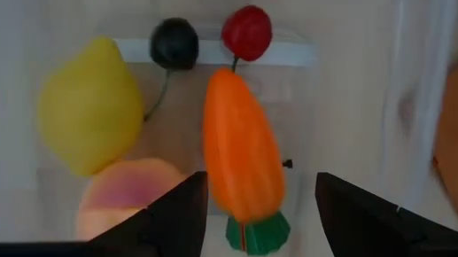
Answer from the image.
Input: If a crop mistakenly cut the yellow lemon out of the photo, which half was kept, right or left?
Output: Right.
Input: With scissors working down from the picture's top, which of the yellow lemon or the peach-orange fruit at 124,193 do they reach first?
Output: The yellow lemon.
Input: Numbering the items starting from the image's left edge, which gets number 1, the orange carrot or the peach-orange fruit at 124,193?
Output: The peach-orange fruit.
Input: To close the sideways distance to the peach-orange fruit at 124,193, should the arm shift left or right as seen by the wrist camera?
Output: Left.
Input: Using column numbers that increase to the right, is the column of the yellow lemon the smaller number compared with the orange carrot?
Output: Yes.
